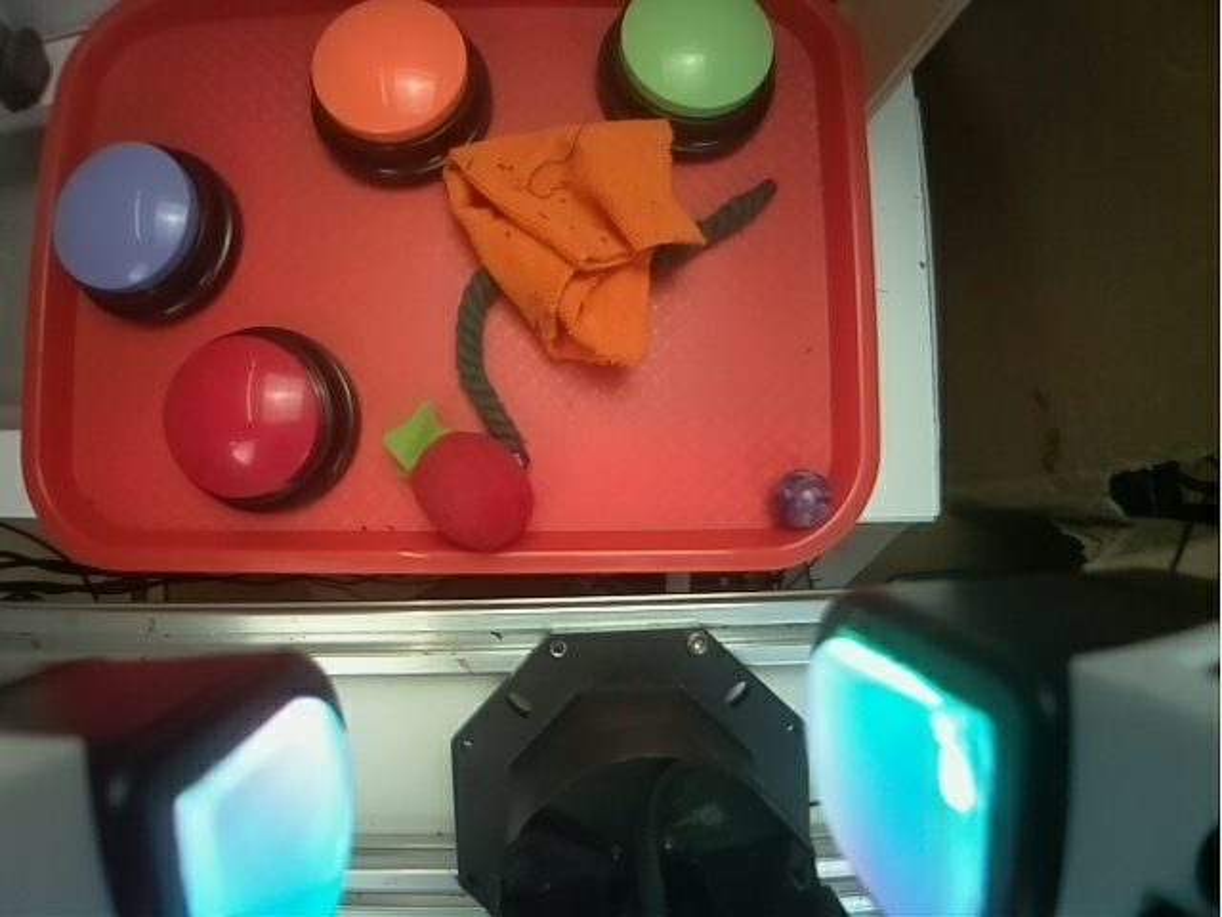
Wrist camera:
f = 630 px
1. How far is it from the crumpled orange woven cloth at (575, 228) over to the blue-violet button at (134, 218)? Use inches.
8.1 inches
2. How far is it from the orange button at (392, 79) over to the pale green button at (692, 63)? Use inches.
5.3 inches
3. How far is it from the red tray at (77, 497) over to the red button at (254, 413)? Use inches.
4.9 inches
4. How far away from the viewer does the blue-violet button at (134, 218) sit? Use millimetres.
276 millimetres
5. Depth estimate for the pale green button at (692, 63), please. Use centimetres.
26.9 centimetres
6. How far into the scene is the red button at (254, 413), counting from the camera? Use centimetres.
27.0 centimetres
